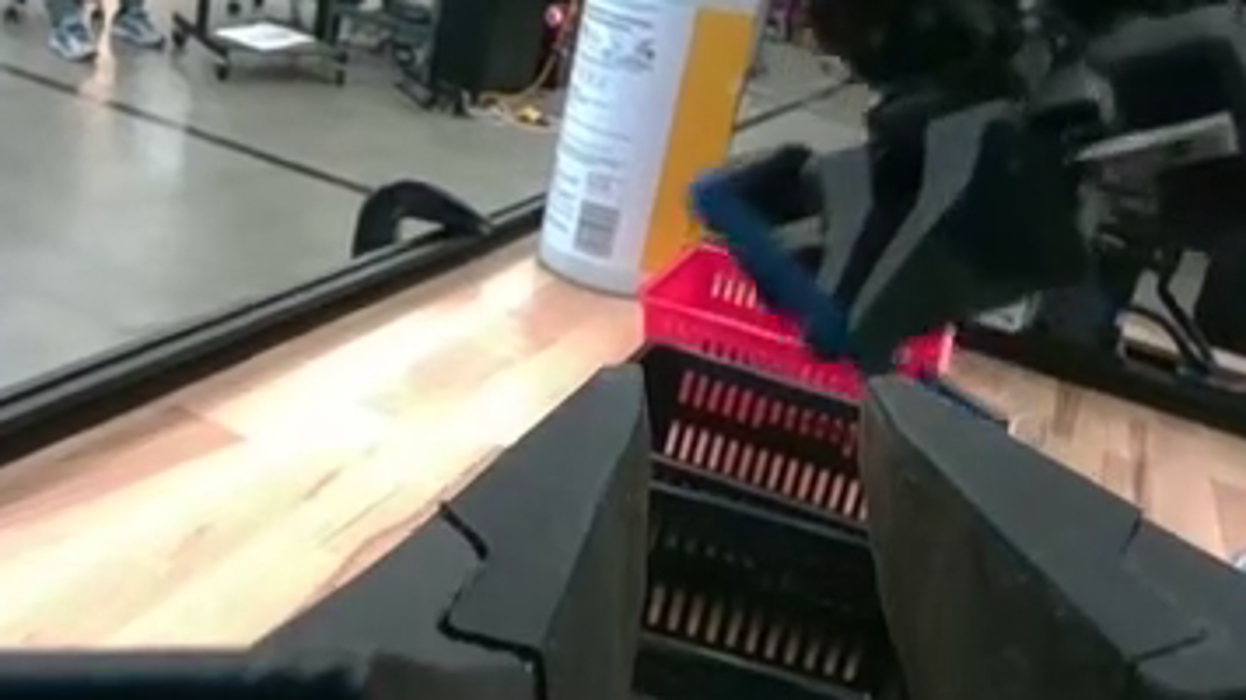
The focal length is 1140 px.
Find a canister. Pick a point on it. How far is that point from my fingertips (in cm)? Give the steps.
Where the fingertips would meet: pixel (758, 418), depth ≈ 11.0 cm
Canister: pixel (645, 106), depth ≈ 64.9 cm
Ahead = object depth - fingertip depth = 64.9 - 11.0 = 53.9 cm
Right of the fingertips ≈ -1.5 cm
Down from the fingertips ≈ -8.4 cm
Total distance = √(ahead² + right² + down²) = √(53.9² + (-1.5)² + (-8.4)²) = 54.6 cm
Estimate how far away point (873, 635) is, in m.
0.357
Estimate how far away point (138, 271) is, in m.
2.206
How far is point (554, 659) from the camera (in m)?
0.062
